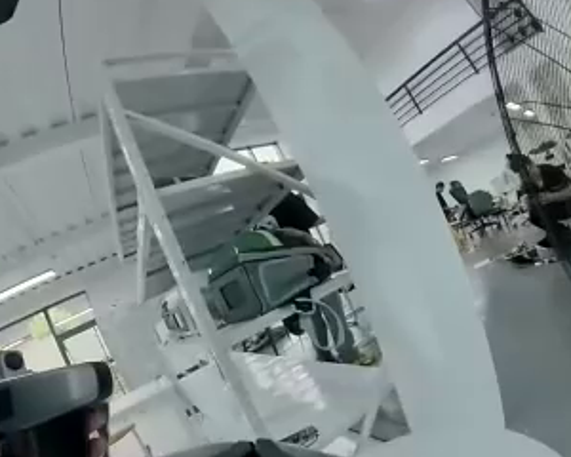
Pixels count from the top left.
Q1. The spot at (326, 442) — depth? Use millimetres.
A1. ~680 mm

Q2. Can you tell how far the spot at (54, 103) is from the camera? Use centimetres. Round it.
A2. ~174 cm

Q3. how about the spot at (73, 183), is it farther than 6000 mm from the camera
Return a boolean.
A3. false

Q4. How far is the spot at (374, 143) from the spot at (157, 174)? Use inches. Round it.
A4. ~45 in

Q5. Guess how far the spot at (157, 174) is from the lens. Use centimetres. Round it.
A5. ~146 cm

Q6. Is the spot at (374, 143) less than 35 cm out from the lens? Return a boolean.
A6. false

